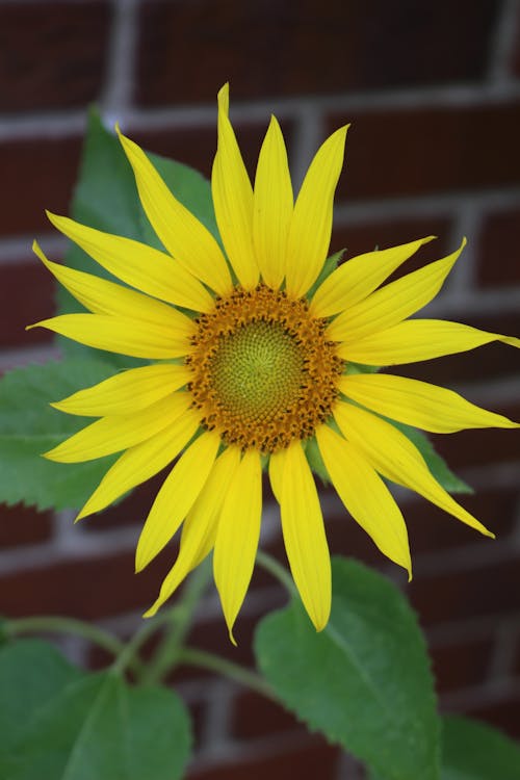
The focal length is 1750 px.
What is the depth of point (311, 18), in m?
0.74
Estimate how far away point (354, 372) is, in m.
0.54
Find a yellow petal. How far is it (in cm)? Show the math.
Position in the image: (234, 199)
Endpoints: (222, 88), (244, 288)
Size in the image = √((244 - 222)² + (288 - 88)²) = 201 px
Actual size ≈ 5.9 cm
Distance = focal length × actual size / size in the image = 1750 × 5.9 / 201 = 51.4 cm
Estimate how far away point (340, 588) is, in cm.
61.5
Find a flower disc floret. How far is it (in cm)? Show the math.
Position in the image: (263, 369)
Endpoints: (240, 288), (282, 448)
Size in the image = √((282 - 240)² + (448 - 288)²) = 165 px
Actual size ≈ 5.2 cm
Distance = focal length × actual size / size in the image = 1750 × 5.2 / 165 = 55.2 cm
